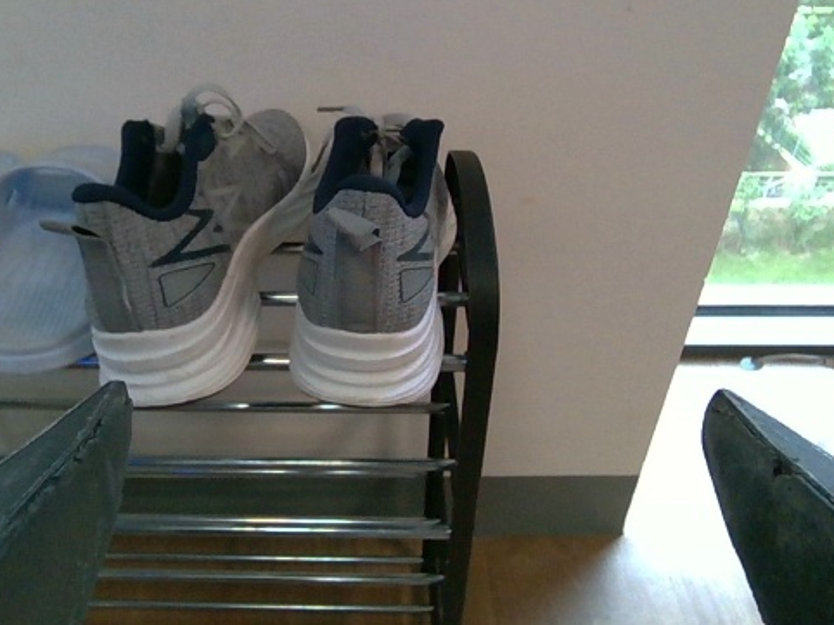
left/right shift for the sneakers at <180, 262> (cm; count right as positive) = -9.7
remaining stroke from fingertips to the sneakers at <180, 262> (cm) = 21.2
